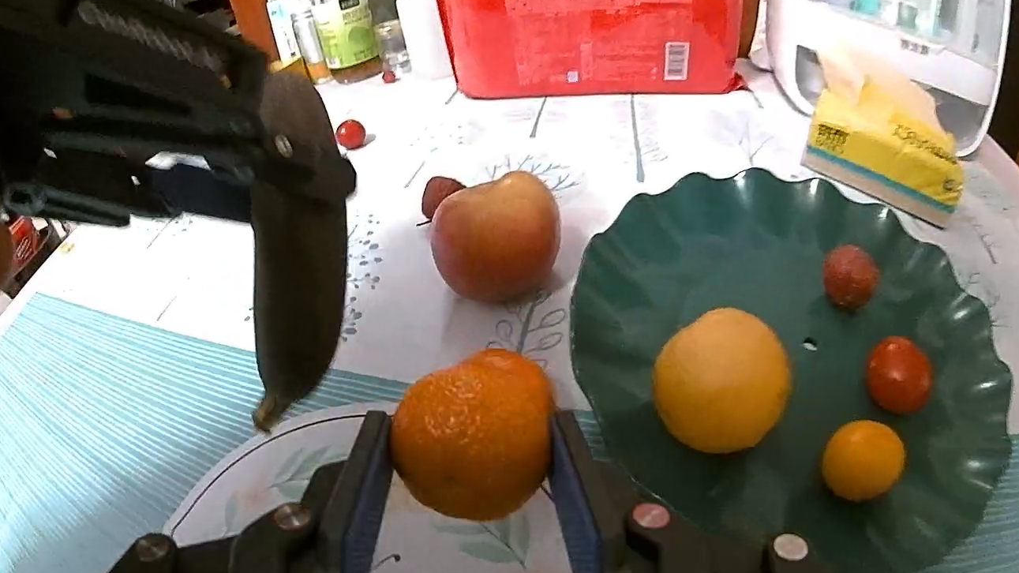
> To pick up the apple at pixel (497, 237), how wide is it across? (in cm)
~6.2 cm
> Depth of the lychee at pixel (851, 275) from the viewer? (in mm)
~181 mm
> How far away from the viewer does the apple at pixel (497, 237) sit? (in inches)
~8.5 in
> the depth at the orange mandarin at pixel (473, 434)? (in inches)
~4.1 in
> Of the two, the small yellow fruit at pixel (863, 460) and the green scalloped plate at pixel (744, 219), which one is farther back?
the green scalloped plate
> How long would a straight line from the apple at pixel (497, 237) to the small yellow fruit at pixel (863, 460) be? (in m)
~0.181 m
